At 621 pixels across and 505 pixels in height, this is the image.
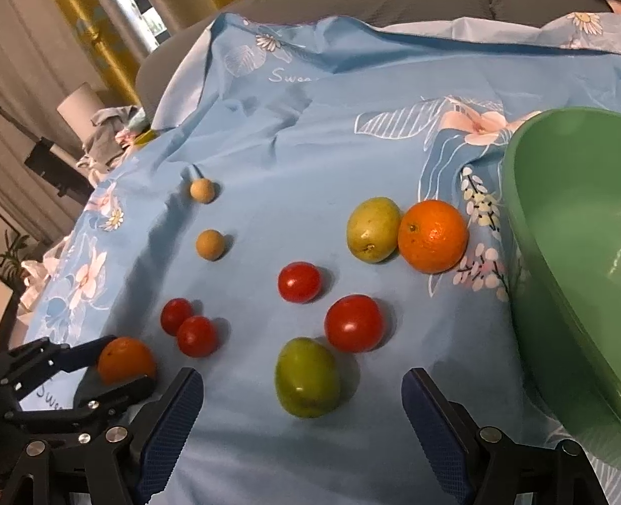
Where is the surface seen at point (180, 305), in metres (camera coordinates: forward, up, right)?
(0.215, -0.038, -0.097)

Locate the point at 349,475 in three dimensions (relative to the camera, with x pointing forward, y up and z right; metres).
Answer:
(0.113, -0.100, 0.018)

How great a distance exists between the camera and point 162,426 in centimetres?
7.1

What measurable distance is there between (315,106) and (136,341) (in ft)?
1.122

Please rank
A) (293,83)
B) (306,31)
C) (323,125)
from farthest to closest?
1. (293,83)
2. (306,31)
3. (323,125)

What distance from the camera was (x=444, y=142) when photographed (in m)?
0.212

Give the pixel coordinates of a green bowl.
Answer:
(617, 266)

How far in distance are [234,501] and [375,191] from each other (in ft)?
0.770

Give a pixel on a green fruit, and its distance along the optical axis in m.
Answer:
(309,378), 0.135 m

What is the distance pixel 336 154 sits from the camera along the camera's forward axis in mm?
281

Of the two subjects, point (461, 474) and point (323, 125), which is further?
point (323, 125)

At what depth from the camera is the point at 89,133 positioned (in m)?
0.909

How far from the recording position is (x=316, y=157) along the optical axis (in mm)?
289

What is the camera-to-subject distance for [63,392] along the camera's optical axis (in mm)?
216

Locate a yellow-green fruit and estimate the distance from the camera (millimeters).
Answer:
(372,229), 183 millimeters

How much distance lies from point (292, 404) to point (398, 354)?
6.1 cm

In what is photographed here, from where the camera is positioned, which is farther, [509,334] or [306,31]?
[306,31]

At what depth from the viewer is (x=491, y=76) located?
0.305 m

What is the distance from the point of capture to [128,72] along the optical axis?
898 mm

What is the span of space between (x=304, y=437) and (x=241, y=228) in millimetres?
188
